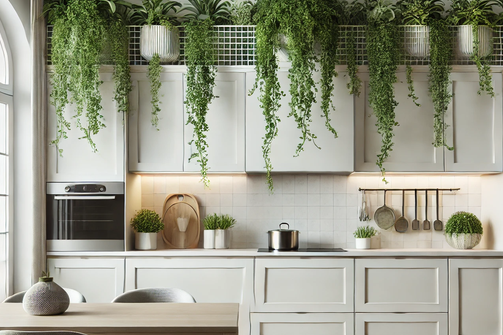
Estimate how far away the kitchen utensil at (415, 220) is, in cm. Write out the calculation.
Edge pixels: (415, 189), (415, 230)
Real size ≈ 31.7 cm
Size in the image = 230 − 189 = 41 px
Focal length ≈ 550 px
Distance = focal length × real size ÷ size in the image = 550 × 31.7 ÷ 41 = 425.2 cm
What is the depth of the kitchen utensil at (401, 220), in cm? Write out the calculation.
Edge pixels: (404, 191), (395, 229)
Real size ≈ 30.5 cm
Size in the image = √((404 − 395)² + (229 − 191)²) = 39 px
Distance = focal length × real size ÷ size in the image = 550 × 30.5 ÷ 39 = 430.1 cm
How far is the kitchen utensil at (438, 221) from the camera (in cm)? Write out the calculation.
Edge pixels: (438, 189), (438, 230)
Real size ≈ 32.0 cm
Size in the image = 230 − 189 = 41 px
Distance = focal length × real size ÷ size in the image = 550 × 32.0 ÷ 41 = 429.3 cm
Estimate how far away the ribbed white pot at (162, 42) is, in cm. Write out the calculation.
Edge pixels: (140, 44), (179, 44)
Real size ≈ 27.8 cm
Size in the image = 179 − 140 = 39 px
Distance = focal length × real size ÷ size in the image = 550 × 27.8 ÷ 39 = 392.1 cm
